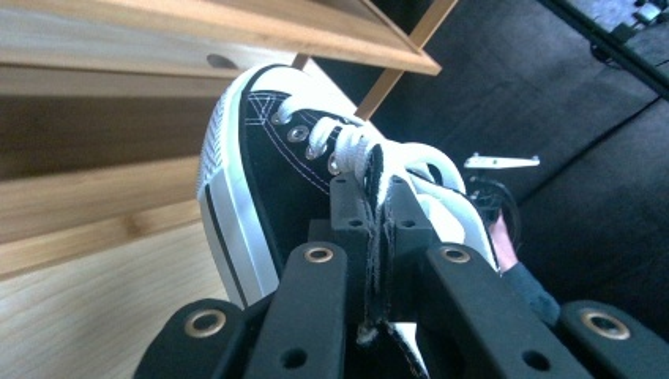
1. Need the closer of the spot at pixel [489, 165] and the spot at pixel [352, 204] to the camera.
the spot at pixel [352, 204]
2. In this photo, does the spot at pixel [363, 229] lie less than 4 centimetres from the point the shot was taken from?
no
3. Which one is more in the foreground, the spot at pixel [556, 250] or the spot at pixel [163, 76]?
the spot at pixel [163, 76]
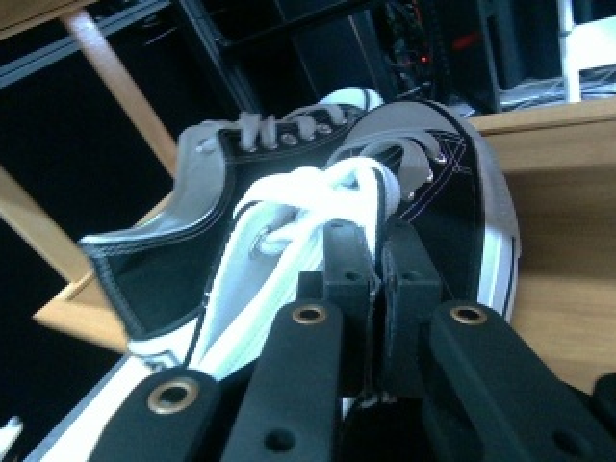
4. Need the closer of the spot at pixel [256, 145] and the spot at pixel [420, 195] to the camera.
the spot at pixel [420, 195]
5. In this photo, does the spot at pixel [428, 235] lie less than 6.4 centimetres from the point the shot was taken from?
no
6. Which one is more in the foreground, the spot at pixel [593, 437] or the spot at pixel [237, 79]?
the spot at pixel [593, 437]
